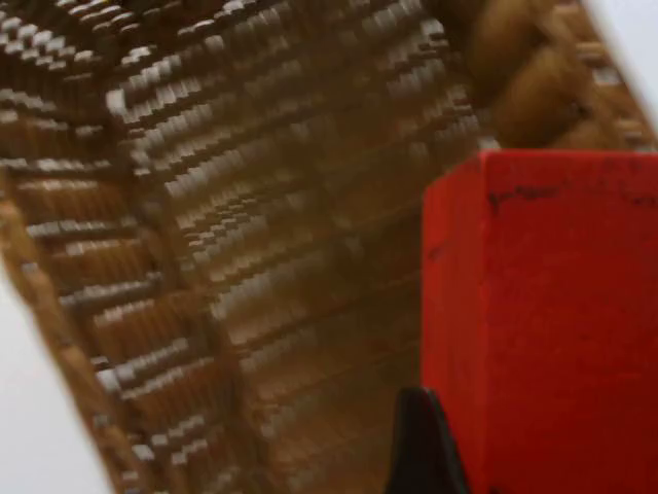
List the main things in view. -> wicker basket, red block, black gripper finger, white surface
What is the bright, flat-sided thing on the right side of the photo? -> a red block
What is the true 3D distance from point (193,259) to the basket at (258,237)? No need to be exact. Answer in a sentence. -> The basket at (258,237) lies at a distance from point (193,259) of about 3 centimetres.
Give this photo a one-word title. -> Basket
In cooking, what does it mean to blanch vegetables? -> boil briefly, then cool in ice water
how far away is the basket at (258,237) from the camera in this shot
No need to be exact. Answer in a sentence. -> Along the camera's viewing axis, the basket at (258,237) is 30 centimetres out.
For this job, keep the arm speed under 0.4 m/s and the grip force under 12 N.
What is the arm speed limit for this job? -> 0.4 m/s
